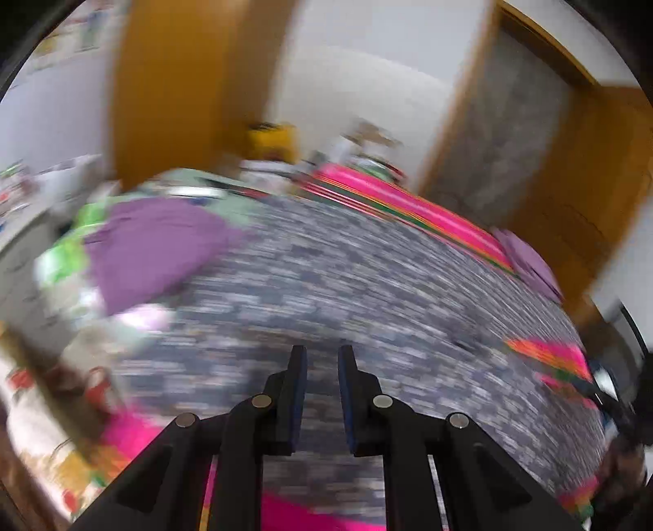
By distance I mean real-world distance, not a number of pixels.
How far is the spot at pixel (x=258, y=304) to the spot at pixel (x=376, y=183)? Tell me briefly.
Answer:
48.4 cm
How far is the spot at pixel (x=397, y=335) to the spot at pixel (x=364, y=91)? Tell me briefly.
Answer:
132.9 cm
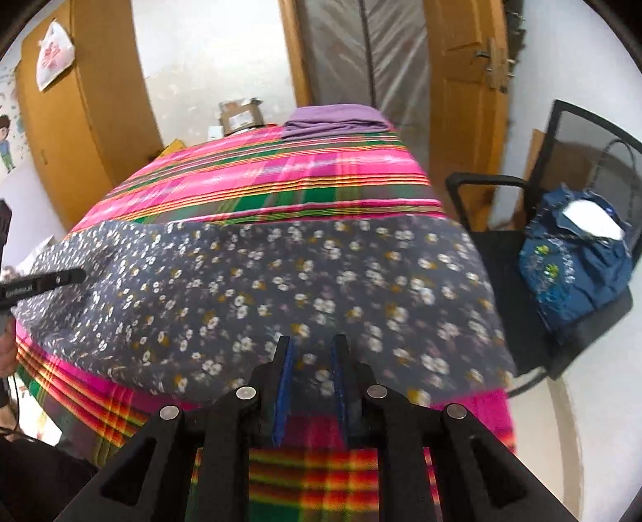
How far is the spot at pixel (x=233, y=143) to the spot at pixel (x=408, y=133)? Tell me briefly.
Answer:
147.5 cm
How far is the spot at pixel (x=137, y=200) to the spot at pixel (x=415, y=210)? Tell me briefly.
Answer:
49.4 cm
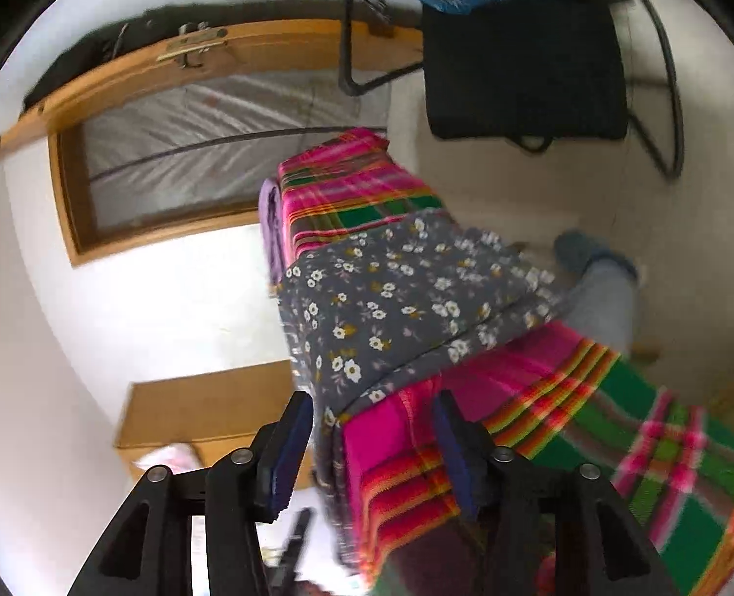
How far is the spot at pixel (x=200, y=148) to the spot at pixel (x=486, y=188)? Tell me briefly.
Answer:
153.7 cm
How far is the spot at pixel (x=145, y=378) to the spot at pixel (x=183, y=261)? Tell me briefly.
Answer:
98.6 cm
